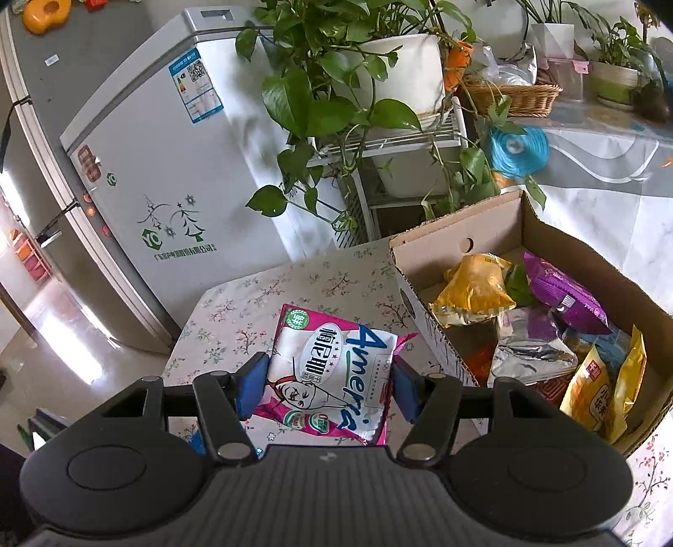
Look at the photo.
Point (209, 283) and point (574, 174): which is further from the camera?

Point (209, 283).

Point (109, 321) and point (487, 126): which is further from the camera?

Point (109, 321).

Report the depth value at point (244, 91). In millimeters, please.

~397 mm.

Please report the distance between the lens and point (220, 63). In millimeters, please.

~346 mm.

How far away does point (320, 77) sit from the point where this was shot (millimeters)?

~380 mm.

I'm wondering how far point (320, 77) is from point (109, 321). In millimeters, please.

~1095 mm.

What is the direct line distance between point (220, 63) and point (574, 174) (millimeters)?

~574 mm.

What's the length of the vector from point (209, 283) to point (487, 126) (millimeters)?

~625 mm.

